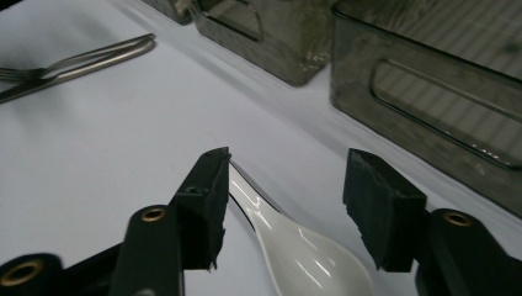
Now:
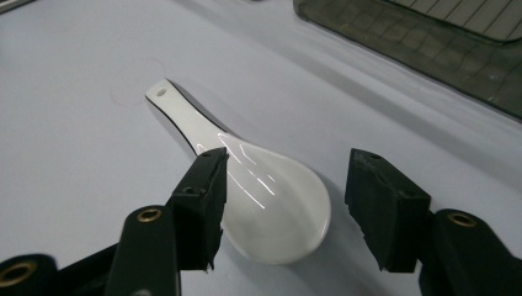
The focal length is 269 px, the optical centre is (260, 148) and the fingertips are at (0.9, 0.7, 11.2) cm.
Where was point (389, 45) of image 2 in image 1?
[412, 142]
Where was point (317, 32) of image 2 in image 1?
[349, 122]
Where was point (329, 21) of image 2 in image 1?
[360, 114]
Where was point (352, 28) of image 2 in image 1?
[380, 123]
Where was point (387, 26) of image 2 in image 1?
[409, 125]
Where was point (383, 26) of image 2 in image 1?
[406, 125]
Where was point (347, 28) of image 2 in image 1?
[376, 123]
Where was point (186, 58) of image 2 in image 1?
[236, 135]
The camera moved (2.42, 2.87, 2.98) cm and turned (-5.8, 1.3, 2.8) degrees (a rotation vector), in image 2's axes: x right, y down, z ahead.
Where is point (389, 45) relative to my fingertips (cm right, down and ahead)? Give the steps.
In image 1: (412, 142)
Lens distortion: small
Without the rotation = (412, 142) rotated by (5.8, -1.3, -2.8) degrees = (404, 108)
Shift in y = 108 - 45 = 63 px
Pixels from centre = 108 - 148 = -40 px
Depth = (focal length × move down - pixels from centre × move ahead) / shift = (269 × 2.87 - (-40) × 2.98) / 63 = (772.03 - (-119.2)) / 63 = 891.23 / 63 = 14.1 cm
Right of the camera = (x - centre x) × depth / focal length = (389 - 260) × 14.1 / 269 = 6.8 cm
Down from the camera = (y - centre y) × depth / focal length = (45 - 148) × 14.1 / 269 = -5.4 cm
Offset = (right, down, depth) - fingertips = (6.8, -5.4, 14.1) - (0.9, 0.7, 11.2) = (5.9, -6.1, 2.9) cm
Is that point where the fingertips would close? no
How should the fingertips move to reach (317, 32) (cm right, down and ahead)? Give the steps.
In image 1: (349, 122)
Lens distortion: small
Without the rotation = (349, 122) rotated by (5.8, -1.3, -2.8) degrees = (342, 90)
Shift in y = 90 - 32 = 58 px
Pixels from centre = 90 - 148 = -58 px
Depth = (focal length × move down - pixels from centre × move ahead) / shift = (269 × 2.87 - (-58) × 2.98) / 58 = (772.03 - (-172.84)) / 58 = 944.87 / 58 = 16.3 cm
Right of the camera = (x - centre x) × depth / focal length = (317 - 260) × 16.3 / 269 = 3.5 cm
Down from the camera = (y - centre y) × depth / focal length = (32 - 148) × 16.3 / 269 = -7.0 cm
Offset = (right, down, depth) - fingertips = (3.5, -7.0, 16.3) - (0.9, 0.7, 11.2) = (2.6, -7.7, 5.1) cm
Is that point where the fingertips would close? no
